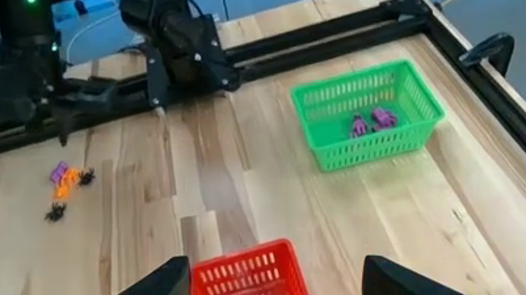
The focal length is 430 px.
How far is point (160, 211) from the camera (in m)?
0.53
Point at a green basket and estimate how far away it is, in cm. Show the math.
Position in the image: (387, 87)
Edge pixels: (304, 131), (433, 98)
Size in pixels = √((433 − 304)² + (131 − 98)²) = 133 px
Actual size ≈ 16.0 cm
Depth = focal length × actual size / size in pixels = 430 × 16.0 / 133 = 51.7 cm
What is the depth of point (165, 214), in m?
0.53
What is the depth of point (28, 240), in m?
0.54
